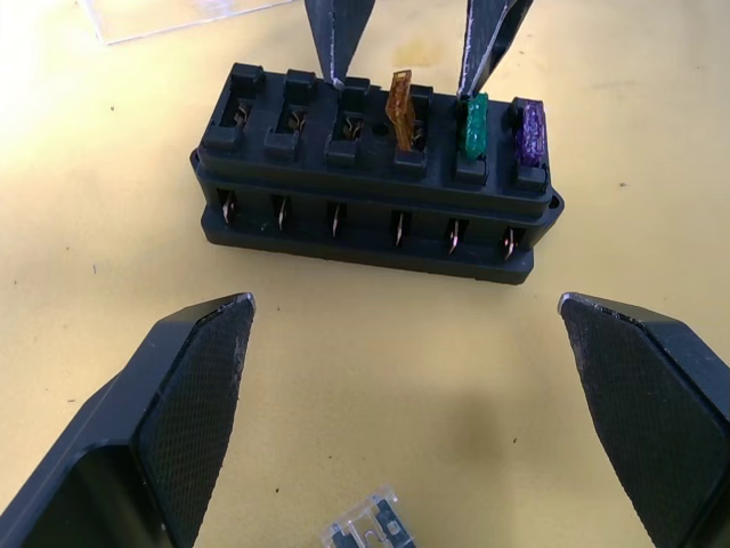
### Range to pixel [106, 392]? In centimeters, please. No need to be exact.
6 centimeters

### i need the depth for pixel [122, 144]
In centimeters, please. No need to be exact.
14 centimeters

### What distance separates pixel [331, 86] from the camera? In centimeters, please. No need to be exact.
12 centimeters

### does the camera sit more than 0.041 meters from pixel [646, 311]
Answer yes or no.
Yes

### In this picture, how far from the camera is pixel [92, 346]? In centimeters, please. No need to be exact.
11 centimeters

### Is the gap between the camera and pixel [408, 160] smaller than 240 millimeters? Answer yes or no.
Yes

